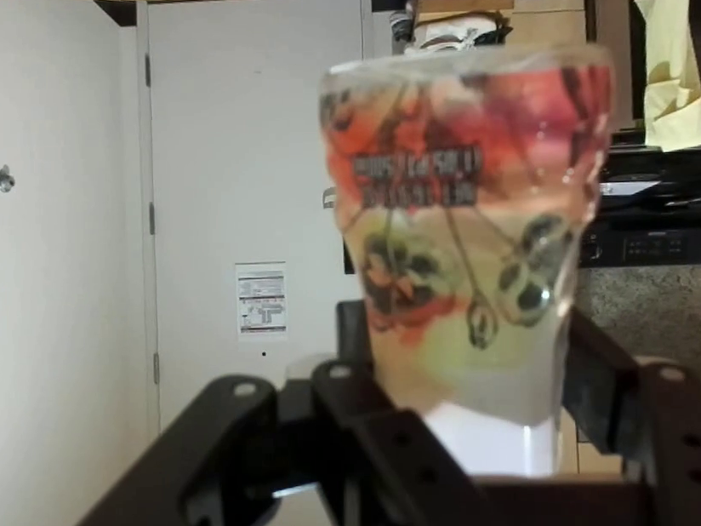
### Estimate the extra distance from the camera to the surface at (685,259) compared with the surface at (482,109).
220.6cm

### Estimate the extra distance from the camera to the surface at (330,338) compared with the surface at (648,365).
247.7cm

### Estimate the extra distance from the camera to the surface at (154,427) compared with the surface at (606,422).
252.8cm

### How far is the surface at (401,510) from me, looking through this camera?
8.1cm

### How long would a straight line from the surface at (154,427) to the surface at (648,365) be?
277.6cm

